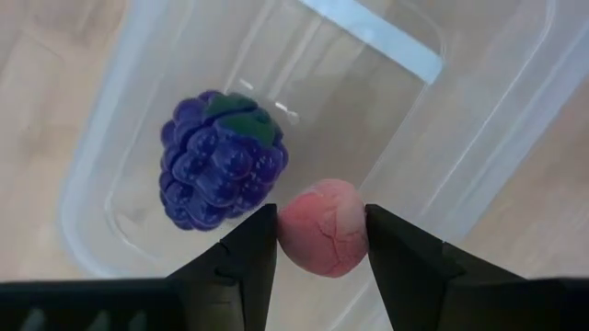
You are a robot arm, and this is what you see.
Planning a pinch grasp on the purple berry seen at (221, 173): how wide is it in cm? No need to be exact.
5 centimetres
Not the pixel distance, the real one: how far is the purple berry seen at (221, 173) from the small pink fruit seen at (324, 241) in cm? No need to be exact.
4 centimetres
